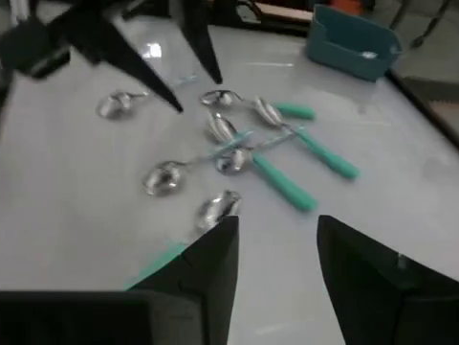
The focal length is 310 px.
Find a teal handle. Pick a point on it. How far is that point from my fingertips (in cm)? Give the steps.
Where the fingertips would meet: at (278, 225), depth ≈ 10.9 cm
Teal handle: at (297, 196), depth ≈ 37.5 cm
Forward = object depth - fingertip depth = 37.5 - 10.9 = 26.6 cm
Right of the fingertips ≈ 5.0 cm
Down from the fingertips ≈ 1.1 cm
Total distance = √(forward² + right² + down²) = √(26.6² + 5.0² + 1.1²) = 27.1 cm
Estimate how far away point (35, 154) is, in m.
0.331
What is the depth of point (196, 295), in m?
0.056
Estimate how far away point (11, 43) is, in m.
0.185
